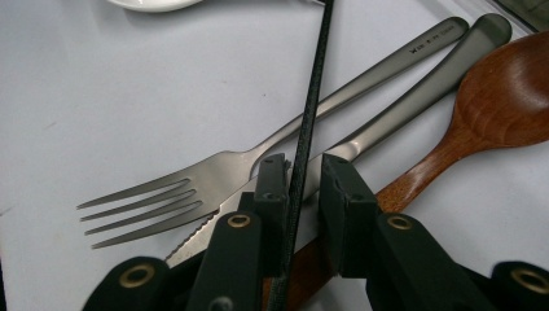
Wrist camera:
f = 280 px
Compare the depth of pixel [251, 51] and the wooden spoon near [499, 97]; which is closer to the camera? the wooden spoon near [499, 97]
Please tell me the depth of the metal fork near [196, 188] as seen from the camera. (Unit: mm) about 117 millimeters
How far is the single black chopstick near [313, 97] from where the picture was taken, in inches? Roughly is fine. about 5 inches
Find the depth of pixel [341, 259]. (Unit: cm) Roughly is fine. about 7 centimeters
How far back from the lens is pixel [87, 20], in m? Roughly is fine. about 0.17 meters
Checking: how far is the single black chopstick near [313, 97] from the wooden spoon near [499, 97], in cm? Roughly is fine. about 7 centimeters
